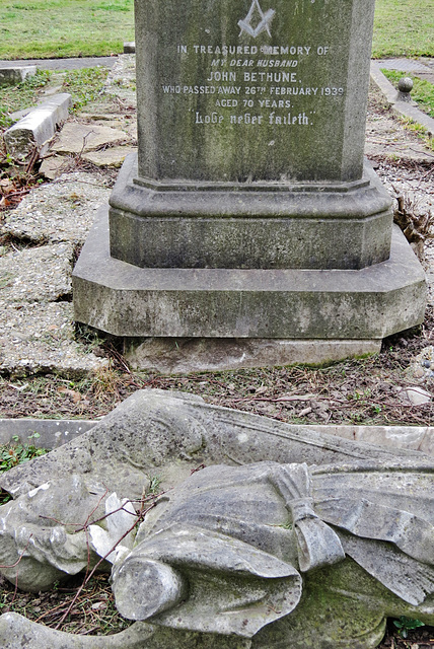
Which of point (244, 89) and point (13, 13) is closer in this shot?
point (244, 89)

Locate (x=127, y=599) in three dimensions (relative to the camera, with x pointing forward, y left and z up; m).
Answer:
(2.23, 0.28, -0.86)

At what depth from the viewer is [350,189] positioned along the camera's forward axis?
14.3 ft

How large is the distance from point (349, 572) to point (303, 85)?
2.85 meters

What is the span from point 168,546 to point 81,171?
593 cm

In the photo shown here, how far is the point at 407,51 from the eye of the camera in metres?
15.0

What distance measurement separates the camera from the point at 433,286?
210 inches

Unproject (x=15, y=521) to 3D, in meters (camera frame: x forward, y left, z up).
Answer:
(2.72, 0.76, -0.75)

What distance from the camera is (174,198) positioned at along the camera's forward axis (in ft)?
14.2

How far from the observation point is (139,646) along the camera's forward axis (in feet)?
7.80

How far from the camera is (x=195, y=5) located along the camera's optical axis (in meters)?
3.96

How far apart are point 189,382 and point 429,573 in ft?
7.23

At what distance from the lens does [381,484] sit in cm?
253

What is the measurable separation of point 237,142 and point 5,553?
268 cm

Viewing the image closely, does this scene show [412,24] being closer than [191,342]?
No

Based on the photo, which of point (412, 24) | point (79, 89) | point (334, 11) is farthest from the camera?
point (412, 24)

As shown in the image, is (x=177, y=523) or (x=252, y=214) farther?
(x=252, y=214)

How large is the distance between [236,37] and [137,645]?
3.17 m

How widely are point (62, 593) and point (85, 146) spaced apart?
6433 millimetres

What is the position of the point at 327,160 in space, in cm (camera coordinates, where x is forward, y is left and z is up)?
(432, -66, 99)

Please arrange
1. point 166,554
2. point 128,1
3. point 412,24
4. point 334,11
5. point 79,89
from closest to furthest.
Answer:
point 166,554 → point 334,11 → point 79,89 → point 412,24 → point 128,1

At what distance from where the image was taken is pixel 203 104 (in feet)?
13.8

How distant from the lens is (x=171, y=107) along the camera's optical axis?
13.8 feet
